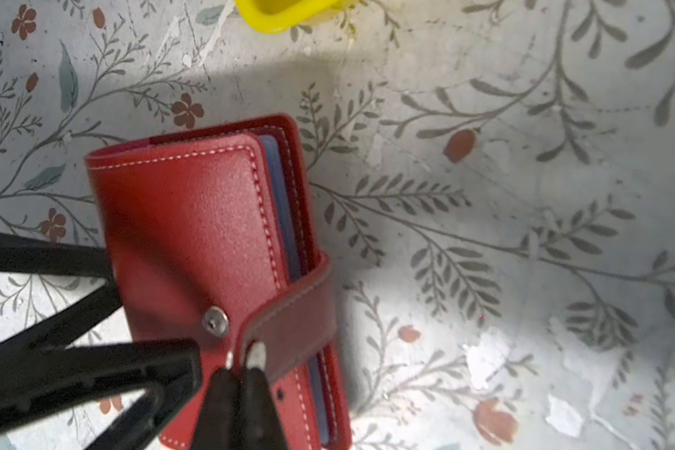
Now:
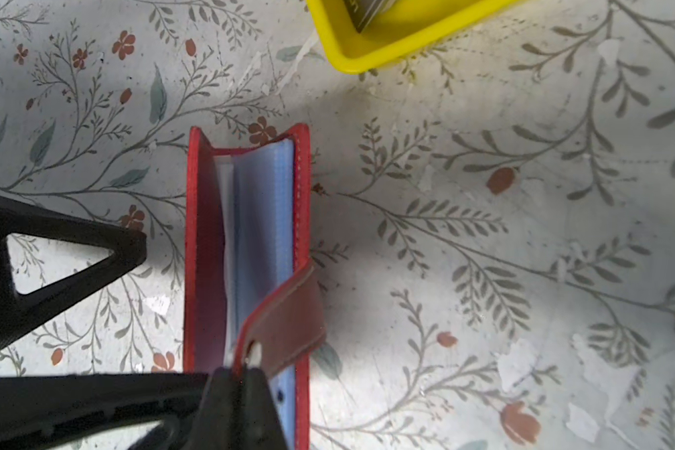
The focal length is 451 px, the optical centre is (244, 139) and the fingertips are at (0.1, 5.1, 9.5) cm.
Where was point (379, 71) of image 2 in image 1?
[313, 28]
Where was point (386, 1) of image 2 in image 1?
out of view
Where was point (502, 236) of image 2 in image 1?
[464, 211]
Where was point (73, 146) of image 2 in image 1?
out of view
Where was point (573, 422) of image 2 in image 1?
[554, 416]
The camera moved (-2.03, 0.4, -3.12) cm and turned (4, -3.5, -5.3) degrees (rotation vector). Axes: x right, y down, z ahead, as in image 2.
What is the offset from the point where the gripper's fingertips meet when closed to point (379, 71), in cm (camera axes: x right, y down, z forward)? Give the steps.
Same point in image 1: (313, 28)
Lens distortion: small
Corrected for the turn = (313, 28) rotated by (-4, 3.5, 5.3) degrees = (349, 68)
Parallax in x = 349 - 379 = -30 px
Pixels from centre = 349 - 244 = 105 px
Depth = (focal length * move right - pixels from centre * move ahead) / parallax = (451 * (-2.03) - 105 * (-3.12)) / (-30) = (-915.53 - (-327.6)) / (-30) = -587.93 / (-30) = 19.6 cm
Right of the camera ≈ 5.9 cm
Down from the camera ≈ -2.7 cm
Offset = (right, down, depth) - fingertips = (5.9, -2.7, 19.6) - (0.1, 5.1, 9.5) = (5.8, -7.8, 10.1) cm
Would the fingertips close on that exact spot? no
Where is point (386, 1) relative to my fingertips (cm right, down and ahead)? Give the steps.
Same point in image 1: out of view, so can't triangulate
Estimated depth ≈ 17.7 cm
Right of the camera ≈ 5.6 cm
Down from the camera ≈ -5.1 cm
Offset = (right, down, depth) - fingertips = (5.6, -5.1, 17.7) - (0.1, 5.1, 9.5) = (5.5, -10.2, 8.2) cm
Would the fingertips close on that exact spot? no
